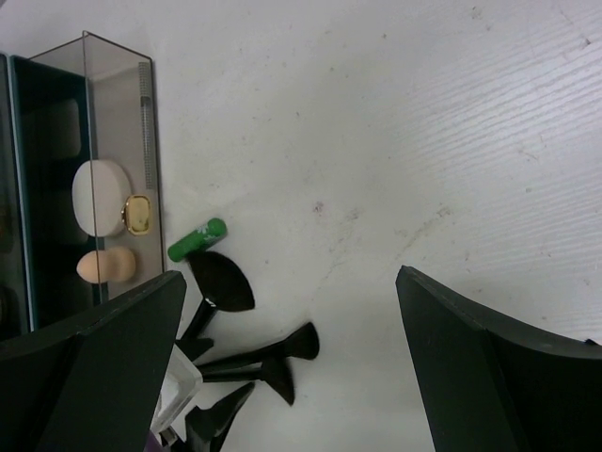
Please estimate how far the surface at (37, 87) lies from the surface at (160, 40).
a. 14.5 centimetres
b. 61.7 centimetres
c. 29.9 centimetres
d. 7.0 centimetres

a

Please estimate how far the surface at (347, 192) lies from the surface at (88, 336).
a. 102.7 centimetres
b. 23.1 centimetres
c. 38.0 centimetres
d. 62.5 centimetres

b

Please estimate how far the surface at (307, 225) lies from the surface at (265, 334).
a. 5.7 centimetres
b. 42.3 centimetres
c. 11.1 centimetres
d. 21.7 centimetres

c

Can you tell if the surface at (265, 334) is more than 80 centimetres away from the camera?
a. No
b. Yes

a

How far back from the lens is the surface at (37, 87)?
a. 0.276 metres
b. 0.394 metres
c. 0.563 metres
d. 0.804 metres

b

